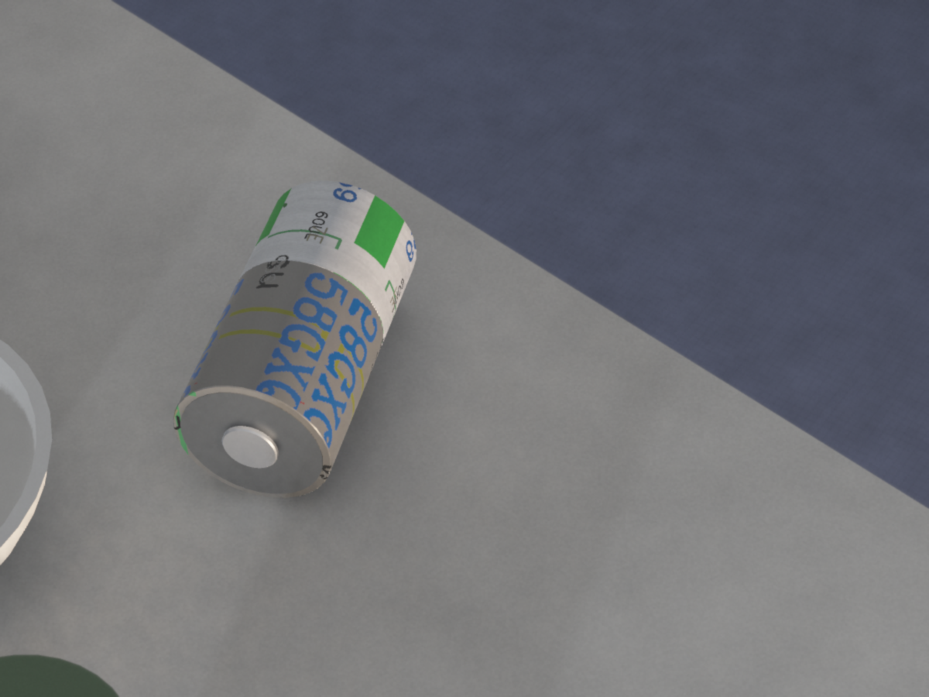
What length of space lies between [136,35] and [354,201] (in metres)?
0.123

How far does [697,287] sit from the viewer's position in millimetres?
2277

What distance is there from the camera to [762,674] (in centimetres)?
37.0

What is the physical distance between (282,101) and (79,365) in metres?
2.131

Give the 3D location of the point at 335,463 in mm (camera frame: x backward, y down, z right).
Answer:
(-409, 24, -27)

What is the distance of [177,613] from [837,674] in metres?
0.127

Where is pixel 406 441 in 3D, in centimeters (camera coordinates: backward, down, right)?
(-41.2, 1.9, -1.2)

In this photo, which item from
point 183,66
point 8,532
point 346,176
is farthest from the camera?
point 183,66

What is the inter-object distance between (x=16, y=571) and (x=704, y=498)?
13.8 centimetres

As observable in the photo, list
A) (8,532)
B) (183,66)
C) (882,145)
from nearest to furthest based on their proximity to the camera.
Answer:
1. (8,532)
2. (183,66)
3. (882,145)

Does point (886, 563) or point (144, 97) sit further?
point (144, 97)

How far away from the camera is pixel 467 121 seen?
249.2 cm

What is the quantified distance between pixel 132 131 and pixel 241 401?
12.6 centimetres

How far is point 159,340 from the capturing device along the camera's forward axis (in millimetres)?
435

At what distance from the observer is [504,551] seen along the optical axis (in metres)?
0.392

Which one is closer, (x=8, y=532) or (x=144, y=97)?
(x=8, y=532)

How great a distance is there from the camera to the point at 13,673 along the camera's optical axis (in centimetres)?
22.6

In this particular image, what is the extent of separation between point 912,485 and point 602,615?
1747 millimetres

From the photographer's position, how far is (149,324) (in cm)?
43.8

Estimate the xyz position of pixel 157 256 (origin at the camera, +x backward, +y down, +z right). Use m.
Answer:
(-0.453, -0.021, -0.070)

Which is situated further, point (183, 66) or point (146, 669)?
point (183, 66)

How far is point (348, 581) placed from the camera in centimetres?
38.8

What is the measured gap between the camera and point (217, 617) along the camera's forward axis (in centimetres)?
38.3
